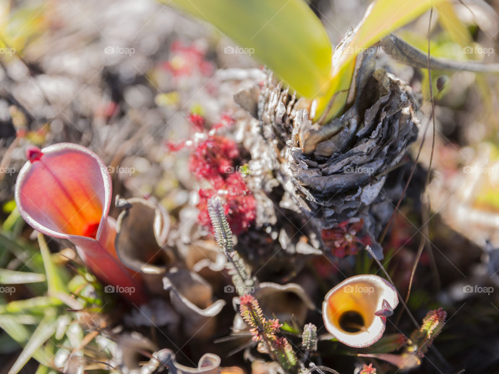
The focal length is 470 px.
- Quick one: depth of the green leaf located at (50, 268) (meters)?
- The camera is 0.231 m from the green leaf located at (50, 268).
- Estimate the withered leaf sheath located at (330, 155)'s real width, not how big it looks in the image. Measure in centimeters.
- Maybe 7.3 cm.
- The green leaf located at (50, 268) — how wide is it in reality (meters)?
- Roughly 0.006 m.
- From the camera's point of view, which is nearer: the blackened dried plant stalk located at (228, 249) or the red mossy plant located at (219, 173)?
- Should be the blackened dried plant stalk.
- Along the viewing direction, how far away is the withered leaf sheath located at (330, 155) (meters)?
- Roughly 0.181 m from the viewpoint.
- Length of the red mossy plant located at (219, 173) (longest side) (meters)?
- Around 0.059 m, longest side.
